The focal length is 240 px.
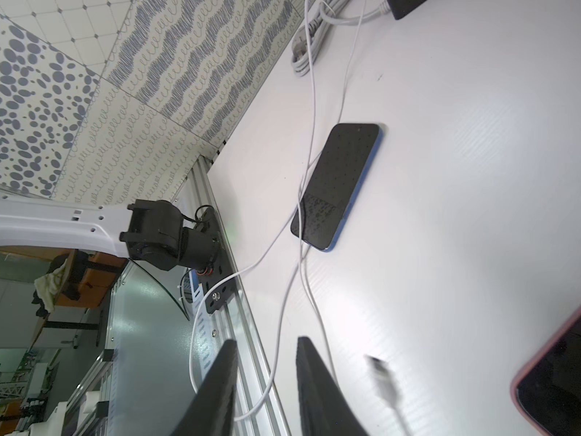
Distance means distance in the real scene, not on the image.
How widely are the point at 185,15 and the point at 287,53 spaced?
0.716ft

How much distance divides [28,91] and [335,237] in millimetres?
626

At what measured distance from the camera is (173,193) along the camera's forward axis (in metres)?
0.677

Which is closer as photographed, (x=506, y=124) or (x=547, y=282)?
(x=547, y=282)

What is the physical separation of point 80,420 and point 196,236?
0.660m

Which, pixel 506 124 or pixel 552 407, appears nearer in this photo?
pixel 552 407

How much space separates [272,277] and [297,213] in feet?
0.286

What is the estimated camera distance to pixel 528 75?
21.5cm

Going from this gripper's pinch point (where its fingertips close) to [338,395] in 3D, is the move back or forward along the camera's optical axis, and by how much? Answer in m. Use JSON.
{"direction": "back", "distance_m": 0.027}

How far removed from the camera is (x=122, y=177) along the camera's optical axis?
0.589m

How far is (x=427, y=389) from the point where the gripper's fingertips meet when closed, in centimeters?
16.3

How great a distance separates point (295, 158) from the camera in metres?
0.374

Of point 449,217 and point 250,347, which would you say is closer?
point 449,217

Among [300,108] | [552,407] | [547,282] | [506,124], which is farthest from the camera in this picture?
[300,108]

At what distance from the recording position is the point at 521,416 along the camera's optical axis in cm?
16.4

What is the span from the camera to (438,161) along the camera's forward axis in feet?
0.782

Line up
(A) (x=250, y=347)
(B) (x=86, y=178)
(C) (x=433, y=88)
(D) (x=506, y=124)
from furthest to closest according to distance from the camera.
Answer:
(B) (x=86, y=178) → (A) (x=250, y=347) → (C) (x=433, y=88) → (D) (x=506, y=124)

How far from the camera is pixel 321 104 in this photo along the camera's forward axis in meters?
0.371

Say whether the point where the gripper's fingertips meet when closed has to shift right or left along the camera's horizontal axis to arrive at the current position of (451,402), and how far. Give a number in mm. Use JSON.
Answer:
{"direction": "right", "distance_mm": 120}

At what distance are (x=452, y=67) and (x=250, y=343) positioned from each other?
1.211 ft

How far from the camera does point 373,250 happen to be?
0.252m

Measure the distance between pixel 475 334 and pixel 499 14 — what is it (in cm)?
26.5

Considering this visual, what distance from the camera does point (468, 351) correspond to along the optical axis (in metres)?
0.187

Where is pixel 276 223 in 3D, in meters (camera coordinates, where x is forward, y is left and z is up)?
(0.359, 0.022, -0.008)

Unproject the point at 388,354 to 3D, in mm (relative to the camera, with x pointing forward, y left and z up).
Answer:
(216, -80, -106)

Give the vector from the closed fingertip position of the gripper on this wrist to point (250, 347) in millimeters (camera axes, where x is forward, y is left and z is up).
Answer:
(225, 44, -109)

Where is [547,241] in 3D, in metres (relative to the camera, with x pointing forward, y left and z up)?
(0.179, -0.167, -0.014)
